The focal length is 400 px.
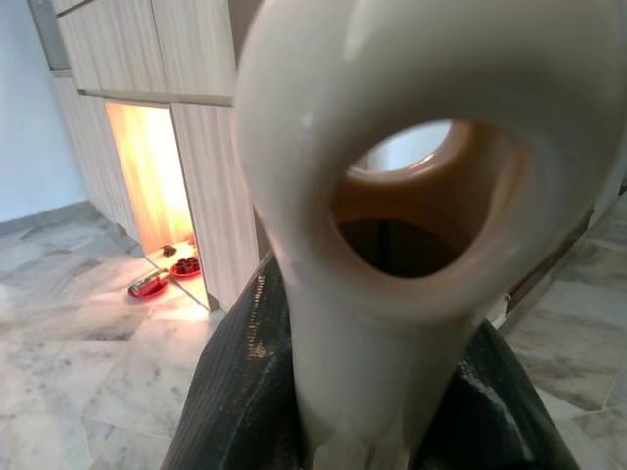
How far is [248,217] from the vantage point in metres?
1.014

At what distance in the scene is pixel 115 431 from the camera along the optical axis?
1017 mm

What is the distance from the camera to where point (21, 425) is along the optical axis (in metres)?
1.057

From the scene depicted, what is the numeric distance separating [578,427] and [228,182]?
3.394 ft

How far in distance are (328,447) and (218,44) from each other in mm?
946

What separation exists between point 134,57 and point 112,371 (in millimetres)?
960

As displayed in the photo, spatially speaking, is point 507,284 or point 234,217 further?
point 234,217

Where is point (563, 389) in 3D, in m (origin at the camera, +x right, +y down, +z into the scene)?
(0.653, 0.404, 1.036)

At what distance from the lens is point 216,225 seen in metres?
1.168

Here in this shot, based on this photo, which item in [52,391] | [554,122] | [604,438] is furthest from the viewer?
[52,391]

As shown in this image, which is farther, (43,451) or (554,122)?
(43,451)

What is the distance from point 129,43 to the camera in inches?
47.69

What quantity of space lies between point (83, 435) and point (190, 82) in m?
0.934

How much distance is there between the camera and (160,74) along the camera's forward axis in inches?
44.19

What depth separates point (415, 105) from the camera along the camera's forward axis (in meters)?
0.053

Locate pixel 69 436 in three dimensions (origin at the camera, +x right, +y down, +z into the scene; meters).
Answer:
(-0.620, 0.513, 1.016)

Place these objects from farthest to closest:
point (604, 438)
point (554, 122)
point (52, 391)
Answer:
point (52, 391) > point (604, 438) > point (554, 122)

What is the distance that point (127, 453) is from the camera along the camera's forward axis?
95.8 cm

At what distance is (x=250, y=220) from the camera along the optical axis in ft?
3.318

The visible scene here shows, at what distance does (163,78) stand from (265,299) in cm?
121.1

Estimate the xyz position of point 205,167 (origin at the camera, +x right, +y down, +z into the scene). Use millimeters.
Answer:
(-298, -182, 1097)

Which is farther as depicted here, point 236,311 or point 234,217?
point 234,217
